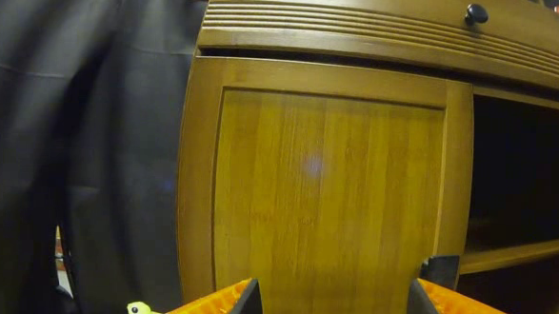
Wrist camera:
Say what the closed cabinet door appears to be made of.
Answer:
The door appears to be made of wood.
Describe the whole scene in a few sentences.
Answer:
A piece of furniture with a closed door, a drawer above it and an open compartment on the right fills most of the view. Dark fabric hangs on the left. The gripper's two fingers reach in from the bottom edge, and a small bright yellow-green object peeks in near the left one.
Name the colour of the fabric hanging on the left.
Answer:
The hanging fabric is a dark grey, close to black.
The small dark handle at column 441, row 269 and the spot at column 141, row 310: distance? Answer in a sentence.
Answer:
The small dark handle at column 441, row 269 and the spot at column 141, row 310 are 41.7 cm apart.
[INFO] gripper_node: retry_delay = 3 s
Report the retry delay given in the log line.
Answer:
The retry delay is 3 s.
Is the gap between the camera and the drawer knob at column 476, row 14 smaller than 35 cm? Return a boolean.
Answer:
True
